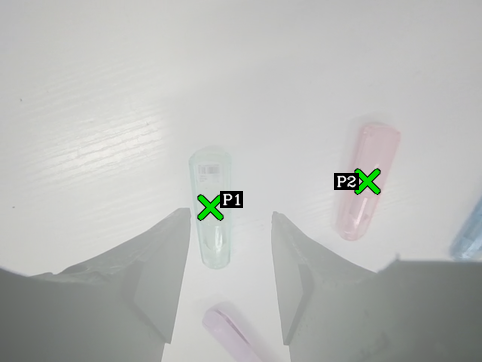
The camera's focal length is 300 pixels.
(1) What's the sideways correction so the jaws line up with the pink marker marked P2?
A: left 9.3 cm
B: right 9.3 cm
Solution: B: right 9.3 cm
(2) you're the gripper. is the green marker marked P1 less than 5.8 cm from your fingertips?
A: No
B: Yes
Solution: B: Yes
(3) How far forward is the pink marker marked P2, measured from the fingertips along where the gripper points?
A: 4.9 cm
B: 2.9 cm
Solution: A: 4.9 cm
